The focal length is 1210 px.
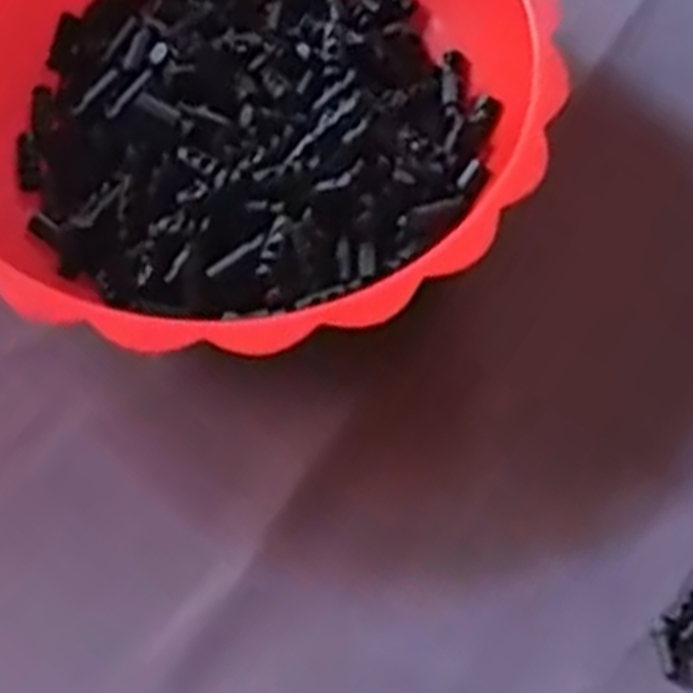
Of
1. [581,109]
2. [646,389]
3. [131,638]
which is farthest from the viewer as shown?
[581,109]

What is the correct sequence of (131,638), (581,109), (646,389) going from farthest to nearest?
(581,109)
(646,389)
(131,638)

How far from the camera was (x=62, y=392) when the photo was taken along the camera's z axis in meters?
0.45

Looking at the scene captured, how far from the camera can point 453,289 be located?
1.520 ft

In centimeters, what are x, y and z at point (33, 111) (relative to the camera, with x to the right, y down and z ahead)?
(-12.7, -9.6, 48.7)

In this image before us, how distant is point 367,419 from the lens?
1.453 feet

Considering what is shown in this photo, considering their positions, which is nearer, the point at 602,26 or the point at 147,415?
the point at 147,415

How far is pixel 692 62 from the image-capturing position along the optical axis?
0.53m

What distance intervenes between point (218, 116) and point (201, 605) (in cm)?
17.9

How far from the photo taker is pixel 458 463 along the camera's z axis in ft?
1.46

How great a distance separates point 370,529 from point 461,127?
15.5cm

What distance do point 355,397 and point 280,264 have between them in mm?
60

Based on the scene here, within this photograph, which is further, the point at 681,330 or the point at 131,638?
the point at 681,330

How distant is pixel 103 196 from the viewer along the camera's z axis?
45.0cm

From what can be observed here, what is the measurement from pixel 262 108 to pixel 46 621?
197 millimetres

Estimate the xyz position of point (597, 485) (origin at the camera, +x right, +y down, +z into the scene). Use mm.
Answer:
(91, 51, 445)

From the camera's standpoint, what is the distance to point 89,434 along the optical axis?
1.456 feet

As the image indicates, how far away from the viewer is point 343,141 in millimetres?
431

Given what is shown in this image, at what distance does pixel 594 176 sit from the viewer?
1.617 feet

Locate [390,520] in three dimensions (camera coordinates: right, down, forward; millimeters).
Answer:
(16, 63, 436)

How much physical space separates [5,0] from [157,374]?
0.17 m

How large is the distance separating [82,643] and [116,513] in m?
0.05

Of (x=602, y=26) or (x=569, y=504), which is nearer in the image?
(x=569, y=504)
